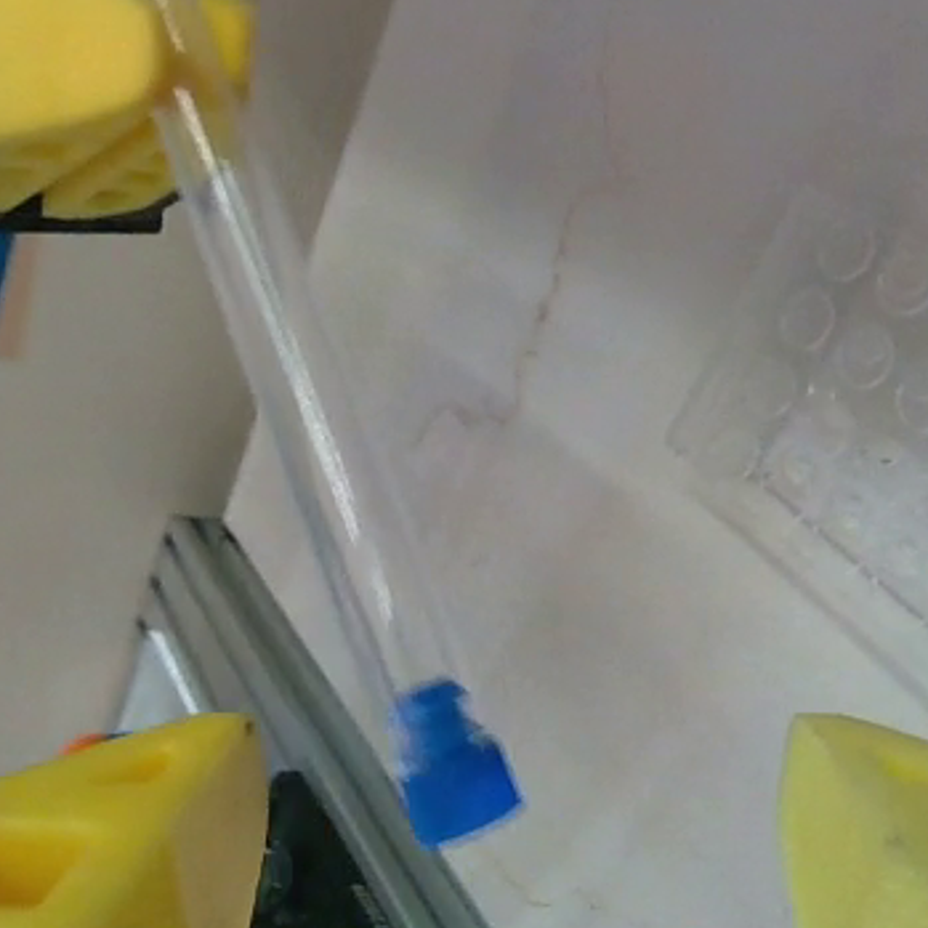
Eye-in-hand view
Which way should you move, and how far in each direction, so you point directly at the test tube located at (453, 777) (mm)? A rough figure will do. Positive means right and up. [-10, -39]
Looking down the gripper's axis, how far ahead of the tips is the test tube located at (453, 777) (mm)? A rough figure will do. 36
